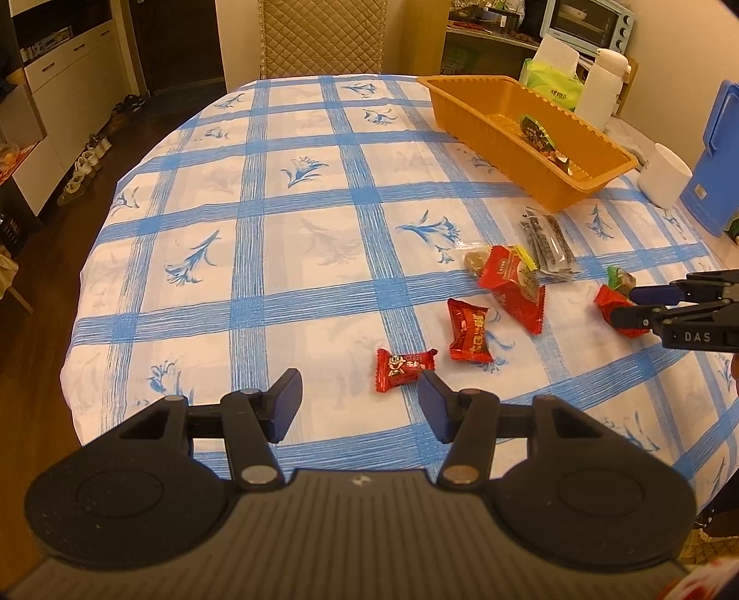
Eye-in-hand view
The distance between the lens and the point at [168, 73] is 227 cm.
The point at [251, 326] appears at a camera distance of 25 cm.
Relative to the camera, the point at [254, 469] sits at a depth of 6 cm.
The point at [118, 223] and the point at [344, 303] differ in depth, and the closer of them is the point at [344, 303].
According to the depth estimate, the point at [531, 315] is 25 cm from the camera.
